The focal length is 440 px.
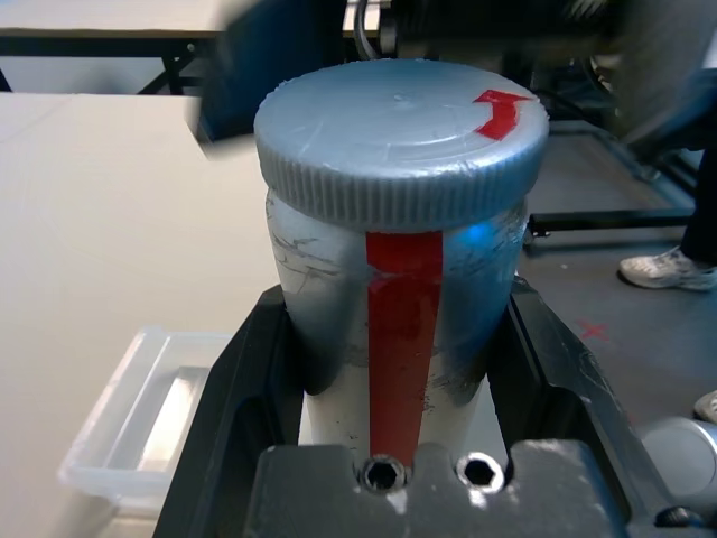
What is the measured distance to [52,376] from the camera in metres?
0.281

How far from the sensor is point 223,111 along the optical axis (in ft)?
0.348

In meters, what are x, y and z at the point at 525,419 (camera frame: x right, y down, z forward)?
(0.035, 0.031, 0.091)

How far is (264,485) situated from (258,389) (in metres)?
0.023

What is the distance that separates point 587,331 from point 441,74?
1.328 meters

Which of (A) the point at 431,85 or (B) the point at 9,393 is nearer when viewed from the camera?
(A) the point at 431,85

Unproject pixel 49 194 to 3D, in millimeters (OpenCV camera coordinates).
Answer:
(-318, -81, 450)

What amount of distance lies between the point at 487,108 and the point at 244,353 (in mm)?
71

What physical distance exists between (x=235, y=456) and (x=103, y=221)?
41.3 centimetres

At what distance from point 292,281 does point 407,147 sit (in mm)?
38

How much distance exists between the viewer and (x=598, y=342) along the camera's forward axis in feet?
3.991

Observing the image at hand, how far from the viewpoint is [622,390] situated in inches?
43.23

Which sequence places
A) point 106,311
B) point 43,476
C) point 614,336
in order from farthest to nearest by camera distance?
point 614,336, point 106,311, point 43,476

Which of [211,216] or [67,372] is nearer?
[67,372]

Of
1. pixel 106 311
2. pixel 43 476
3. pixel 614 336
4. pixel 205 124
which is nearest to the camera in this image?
pixel 205 124

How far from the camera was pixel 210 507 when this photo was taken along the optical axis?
0.069 m

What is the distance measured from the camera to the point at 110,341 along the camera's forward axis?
307 mm

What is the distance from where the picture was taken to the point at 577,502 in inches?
2.43

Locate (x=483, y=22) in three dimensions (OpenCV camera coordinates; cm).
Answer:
(3.8, -7.6, 13.4)

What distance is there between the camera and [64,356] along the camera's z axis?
0.294m

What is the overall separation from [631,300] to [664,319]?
10.1 centimetres

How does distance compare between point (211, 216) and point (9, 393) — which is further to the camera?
point (211, 216)

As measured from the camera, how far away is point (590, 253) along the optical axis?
1.517 metres
